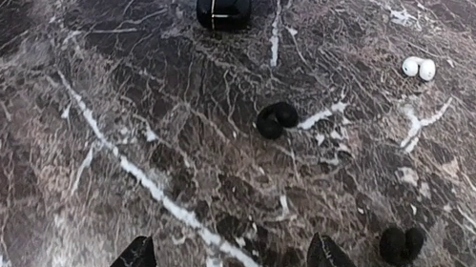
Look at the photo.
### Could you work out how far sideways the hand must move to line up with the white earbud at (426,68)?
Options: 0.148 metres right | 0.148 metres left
0.148 metres right

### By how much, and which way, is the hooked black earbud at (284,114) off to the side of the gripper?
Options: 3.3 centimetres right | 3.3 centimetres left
3.3 centimetres right

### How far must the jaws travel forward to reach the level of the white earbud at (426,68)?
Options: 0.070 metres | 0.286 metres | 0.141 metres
0.141 metres

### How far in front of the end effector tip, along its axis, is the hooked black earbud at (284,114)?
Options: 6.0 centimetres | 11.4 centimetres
11.4 centimetres

